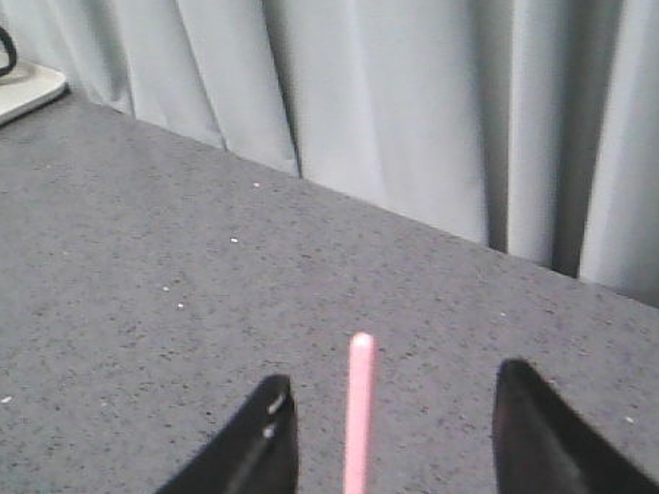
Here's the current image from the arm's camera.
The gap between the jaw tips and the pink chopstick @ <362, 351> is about 11 cm.
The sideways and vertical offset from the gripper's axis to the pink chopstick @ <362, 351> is 1 cm to the left and 5 cm down.
